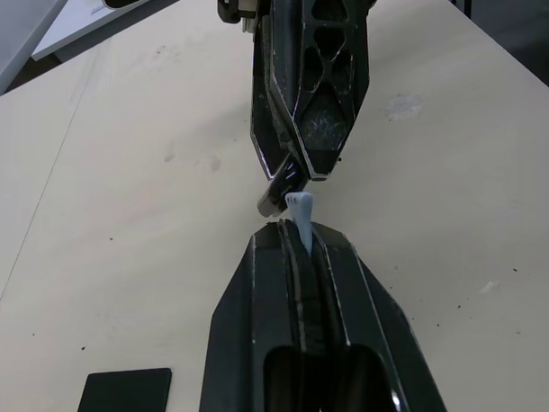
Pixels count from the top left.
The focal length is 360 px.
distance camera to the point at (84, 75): 559 millimeters
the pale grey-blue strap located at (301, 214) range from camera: 83 millimeters
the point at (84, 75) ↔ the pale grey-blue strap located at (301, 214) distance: 614 millimeters
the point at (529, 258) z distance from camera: 147 millimeters
